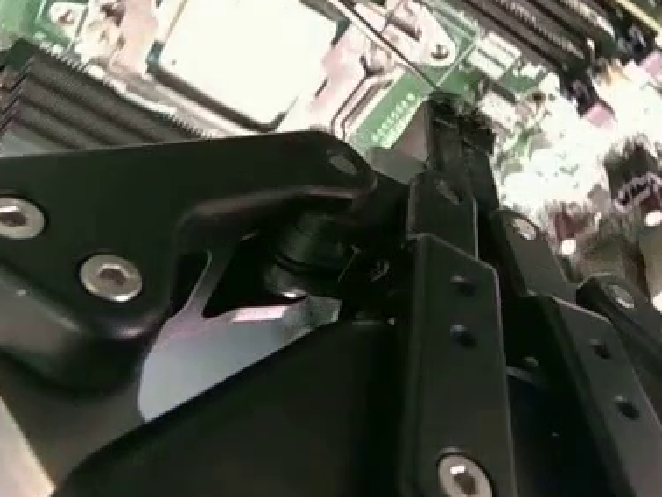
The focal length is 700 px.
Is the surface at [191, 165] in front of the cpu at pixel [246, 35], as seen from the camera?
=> yes
